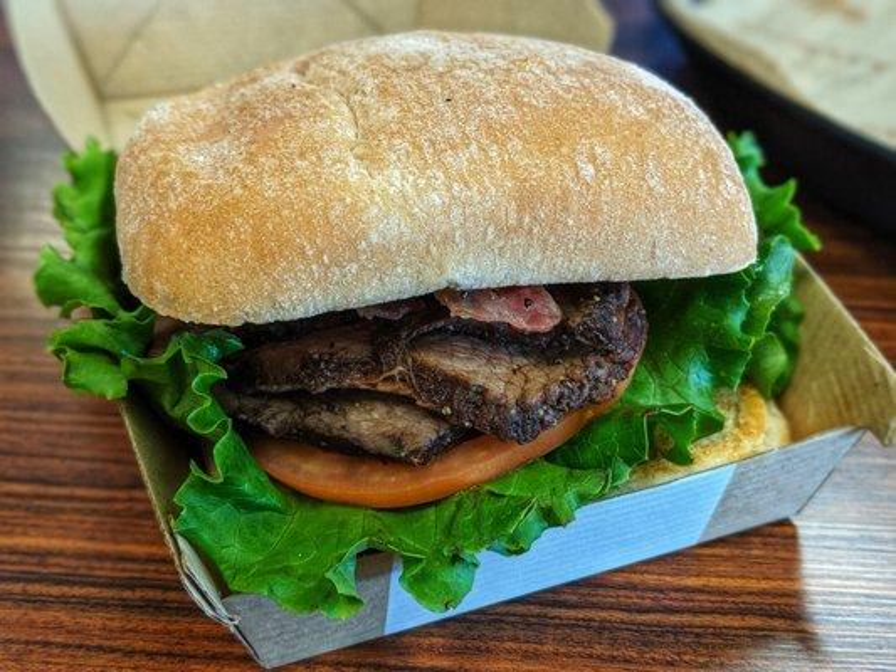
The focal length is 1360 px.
Measured across, the curly lettuce comes to 14 cm.
From one end to the other, the grilled steak at (466, 362) is roughly 8 cm.
In the real world, the longest dimension of the red tomato slice at (405, 476) is about 7 cm.
The breadth of the sandwich is about 14 cm.
